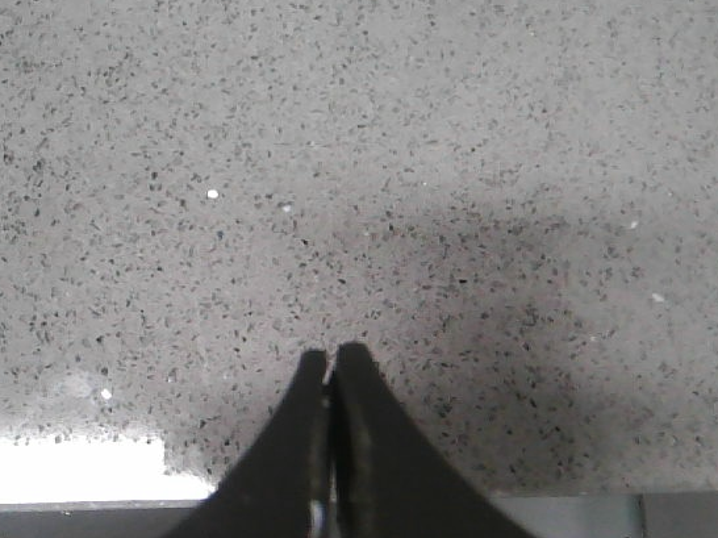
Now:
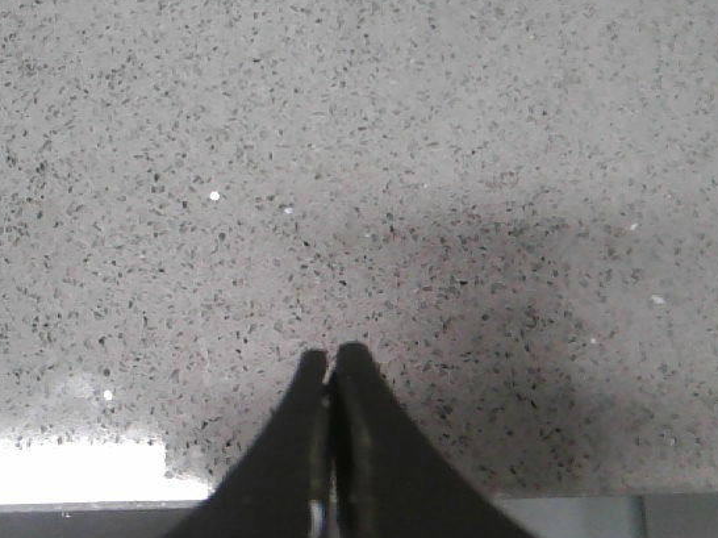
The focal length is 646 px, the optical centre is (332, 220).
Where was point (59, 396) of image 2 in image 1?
[57, 395]
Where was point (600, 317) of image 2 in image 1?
[600, 316]
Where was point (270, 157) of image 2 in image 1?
[268, 155]
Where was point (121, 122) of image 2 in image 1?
[119, 120]
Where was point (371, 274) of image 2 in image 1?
[370, 272]
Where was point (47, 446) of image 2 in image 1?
[45, 445]
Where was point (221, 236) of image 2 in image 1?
[219, 234]
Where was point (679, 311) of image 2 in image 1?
[679, 309]
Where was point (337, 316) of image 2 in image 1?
[336, 314]
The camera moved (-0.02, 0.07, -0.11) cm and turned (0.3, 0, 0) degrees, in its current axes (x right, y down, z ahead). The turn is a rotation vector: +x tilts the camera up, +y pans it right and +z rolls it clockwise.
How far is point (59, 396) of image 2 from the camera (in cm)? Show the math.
Same point in image 1: (57, 395)
Lens distortion: small
Corrected for the turn = (57, 395) rotated by (-0.3, 0, 0) degrees = (57, 399)
Parallax in y = 399 − 396 = 3 px, too small to triangulate
Depth by eye ≈ 22.3 cm
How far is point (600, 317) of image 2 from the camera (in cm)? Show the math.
Same point in image 1: (600, 316)
Lens distortion: small
Corrected for the turn = (600, 316) rotated by (-0.3, 0, 0) degrees = (600, 319)
Parallax in y = 319 − 317 = 2 px, too small to triangulate
Depth by eye ≈ 24.1 cm
